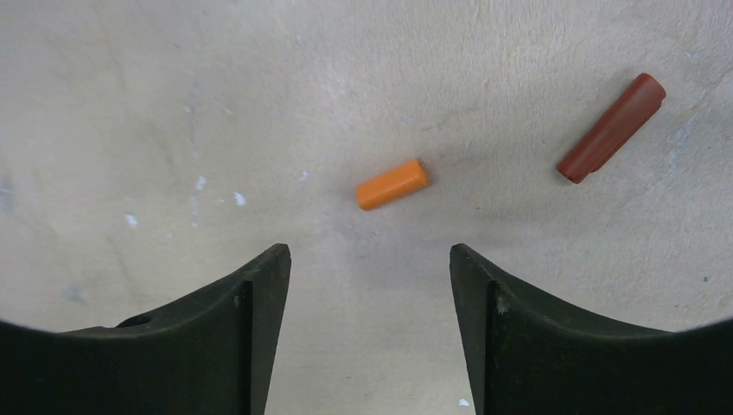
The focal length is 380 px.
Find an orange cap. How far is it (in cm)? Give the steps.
Location: (395, 183)
Opposite edges: (358, 200), (424, 170)
Apparent span = sqrt((424 - 358)^2 + (200 - 170)^2) = 72 px
Real span: about 3.2 cm
Depth = focal length * real span / apparent span = 380 * 3.2 / 72 = 16.9 cm
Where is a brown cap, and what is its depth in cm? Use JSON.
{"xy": [637, 104], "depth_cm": 12.8}
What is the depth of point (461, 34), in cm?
13.9
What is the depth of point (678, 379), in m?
0.042
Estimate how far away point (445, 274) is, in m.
0.179
